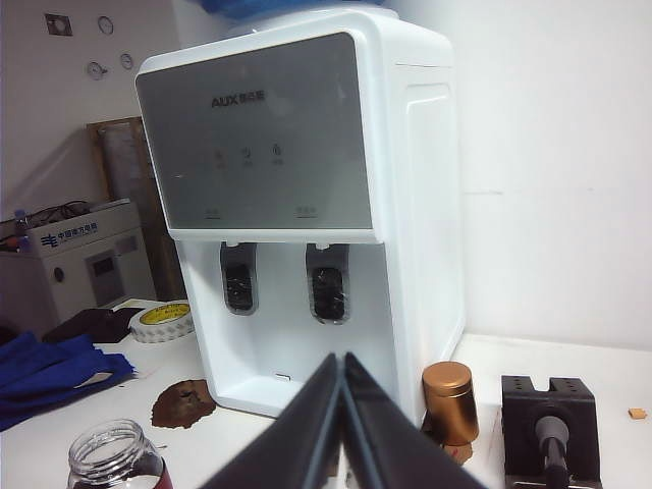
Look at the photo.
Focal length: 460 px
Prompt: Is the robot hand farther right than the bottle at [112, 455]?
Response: Yes

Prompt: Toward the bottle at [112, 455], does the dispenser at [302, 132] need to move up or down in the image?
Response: Down

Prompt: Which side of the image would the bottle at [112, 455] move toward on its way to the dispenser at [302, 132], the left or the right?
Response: Right

